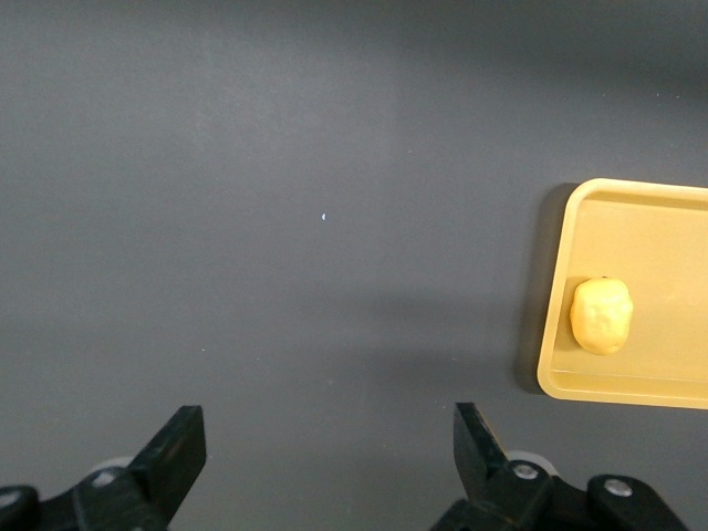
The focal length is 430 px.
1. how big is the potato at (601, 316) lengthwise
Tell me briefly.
3.5 in or so.
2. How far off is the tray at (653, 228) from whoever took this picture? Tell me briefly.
Estimated at 19.9 in.
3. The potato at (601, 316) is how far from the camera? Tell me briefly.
Roughly 18.7 in.
